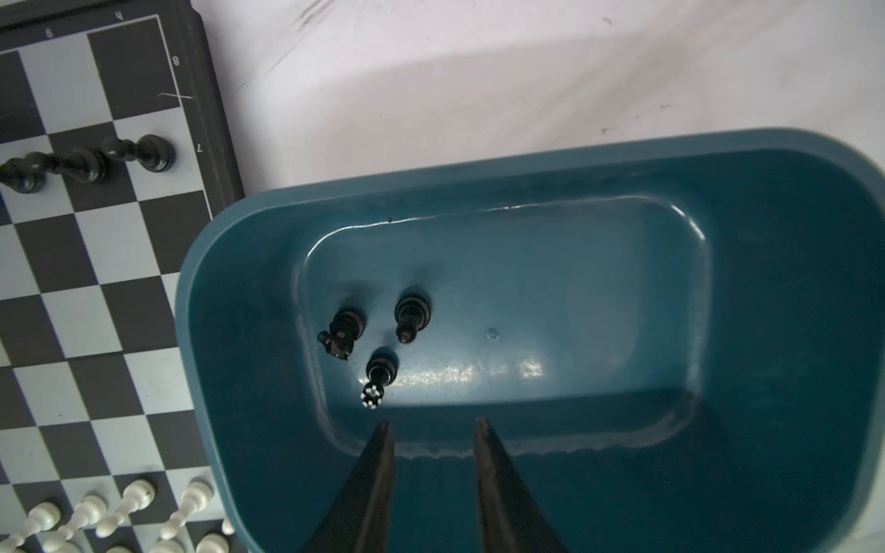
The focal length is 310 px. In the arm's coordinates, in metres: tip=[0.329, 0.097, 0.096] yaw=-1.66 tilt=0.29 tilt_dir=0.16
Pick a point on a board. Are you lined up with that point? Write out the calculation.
Board: at (106, 70)
Where the gripper would land: (438, 329)
Offset right in the picture ≈ -0.152 m
Offset up in the picture ≈ 0.122 m
Picture right, in the arm's axes = (cos(yaw), sin(yaw)) = (cos(-1.66), sin(-1.66)) = (-0.089, -0.996)
Picture up, in the arm's axes = (-sin(yaw), cos(yaw)) = (0.996, -0.089)
Move = offset right × picture right + offset up × picture up = -0.152 × (-0.089, -0.996) + 0.122 × (0.996, -0.089) = (0.135, 0.141) m
Target = tip + move = (0.329, 0.097) + (0.135, 0.141) = (0.464, 0.238) m
Length of the move = √(0.135² + 0.141²) = 0.195 m
Lined up (within 0.02 m)? 0.195 ≥ 0.02, so no
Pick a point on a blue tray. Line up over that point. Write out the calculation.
Blue tray: at (652, 286)
Where the gripper would land: (438, 329)
Offset right in the picture ≈ 0.112 m
Offset up in the picture ≈ 0.025 m
Picture right, in the arm's axes = (cos(yaw), sin(yaw)) = (cos(-1.66), sin(-1.66)) = (-0.089, -0.996)
Picture up, in the arm's axes = (-sin(yaw), cos(yaw)) = (0.996, -0.089)
Move = offset right × picture right + offset up × picture up = 0.112 × (-0.089, -0.996) + 0.025 × (0.996, -0.089) = (0.015, -0.114) m
Target = tip + move = (0.329, 0.097) + (0.015, -0.114) = (0.344, -0.017) m
Length of the move = √(0.015² + (-0.114)²) = 0.115 m
Lined up already (within 0.02 m)? 0.115 ≥ 0.02, so no
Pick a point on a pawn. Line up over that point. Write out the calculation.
Pawn: at (152, 150)
Where the gripper would land: (438, 329)
Offset right in the picture ≈ -0.128 m
Offset up in the picture ≈ 0.088 m
Picture right, in the arm's axes = (cos(yaw), sin(yaw)) = (cos(-1.66), sin(-1.66)) = (-0.089, -0.996)
Picture up, in the arm's axes = (-sin(yaw), cos(yaw)) = (0.996, -0.089)
Move = offset right × picture right + offset up × picture up = -0.128 × (-0.089, -0.996) + 0.088 × (0.996, -0.089) = (0.099, 0.120) m
Target = tip + move = (0.329, 0.097) + (0.099, 0.120) = (0.428, 0.217) m
Length of the move = √(0.099² + 0.120²) = 0.156 m
Lined up already (within 0.02 m)? 0.156 ≥ 0.02, so no
